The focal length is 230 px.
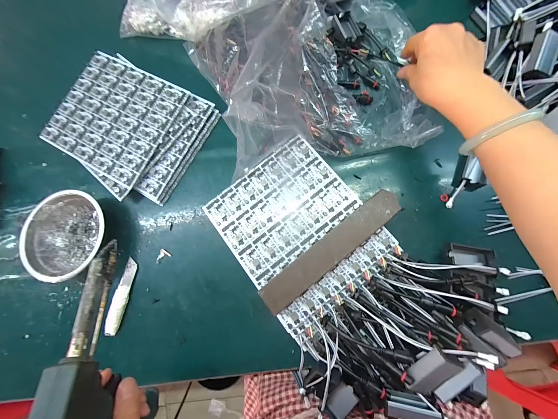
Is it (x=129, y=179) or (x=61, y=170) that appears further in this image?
(x=61, y=170)

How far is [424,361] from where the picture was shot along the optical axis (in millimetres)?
236

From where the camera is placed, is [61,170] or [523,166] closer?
[523,166]

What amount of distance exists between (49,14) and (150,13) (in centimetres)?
23.2

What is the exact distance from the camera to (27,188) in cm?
38.4

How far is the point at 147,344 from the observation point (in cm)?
32.7

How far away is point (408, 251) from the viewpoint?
0.315 metres

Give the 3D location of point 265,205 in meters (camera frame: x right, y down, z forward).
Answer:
(-0.019, -0.005, 0.322)

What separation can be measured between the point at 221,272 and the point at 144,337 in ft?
0.458

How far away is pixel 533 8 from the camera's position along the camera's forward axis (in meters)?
0.339

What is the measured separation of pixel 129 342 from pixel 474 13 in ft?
2.341

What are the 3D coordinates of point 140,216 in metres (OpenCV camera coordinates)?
(-0.218, 0.011, 0.370)

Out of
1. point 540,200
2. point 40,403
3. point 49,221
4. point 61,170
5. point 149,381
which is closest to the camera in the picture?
point 40,403

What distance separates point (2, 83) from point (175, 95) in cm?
32.9

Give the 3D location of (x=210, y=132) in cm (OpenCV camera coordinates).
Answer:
(-11.2, -12.4, 38.1)

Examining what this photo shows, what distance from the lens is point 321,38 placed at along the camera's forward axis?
30.2cm

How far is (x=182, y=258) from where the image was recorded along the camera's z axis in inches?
13.70

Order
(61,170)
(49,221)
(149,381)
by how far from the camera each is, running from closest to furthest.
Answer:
(149,381), (49,221), (61,170)

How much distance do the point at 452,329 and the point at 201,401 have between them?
40.43 inches

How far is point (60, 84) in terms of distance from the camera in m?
0.465

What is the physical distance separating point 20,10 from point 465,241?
0.806 m

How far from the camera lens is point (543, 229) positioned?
0.668ft
